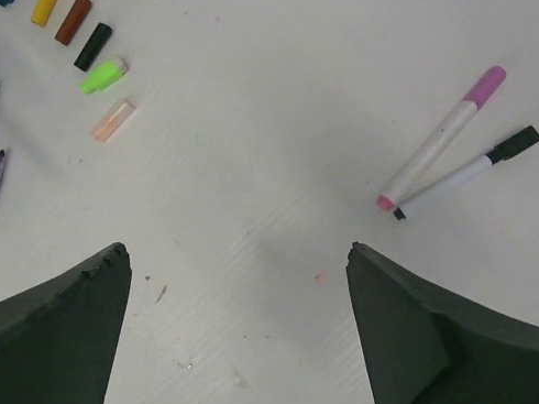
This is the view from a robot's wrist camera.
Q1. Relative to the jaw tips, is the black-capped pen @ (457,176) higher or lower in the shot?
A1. In the shot, the black-capped pen @ (457,176) appears higher than the jaw tips.

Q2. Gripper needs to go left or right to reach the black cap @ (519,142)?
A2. The black cap @ (519,142)? right.

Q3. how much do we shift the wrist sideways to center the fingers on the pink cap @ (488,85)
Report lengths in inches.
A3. It's 6.6 in to the right.

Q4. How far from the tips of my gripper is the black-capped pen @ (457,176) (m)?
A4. The black-capped pen @ (457,176) is 0.207 m away.

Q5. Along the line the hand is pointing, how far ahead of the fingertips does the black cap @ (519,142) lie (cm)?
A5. Roughly 12.5 cm ahead of the tips.

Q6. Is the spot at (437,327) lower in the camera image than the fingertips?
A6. Yes.

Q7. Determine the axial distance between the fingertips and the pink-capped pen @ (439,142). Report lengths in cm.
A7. Approx. 13.8 cm.

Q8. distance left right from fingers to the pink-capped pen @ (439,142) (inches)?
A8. I'd say 5.4 in to the right.

